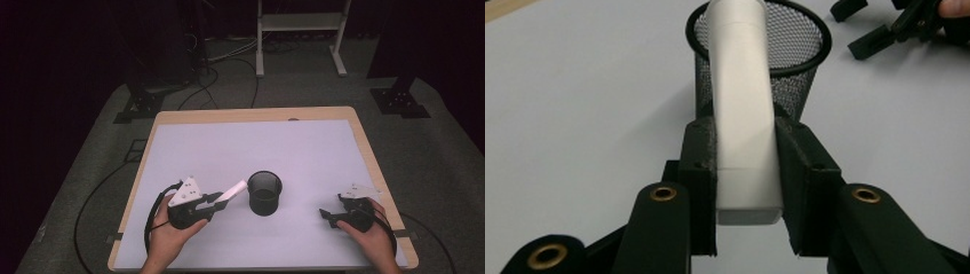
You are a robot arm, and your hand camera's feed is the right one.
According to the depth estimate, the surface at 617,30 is 0.362 m from the camera.
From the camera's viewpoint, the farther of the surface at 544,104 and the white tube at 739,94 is the surface at 544,104.
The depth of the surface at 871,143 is 0.269 m.
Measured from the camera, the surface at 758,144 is 0.111 m away.
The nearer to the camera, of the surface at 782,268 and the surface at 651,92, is the surface at 782,268.
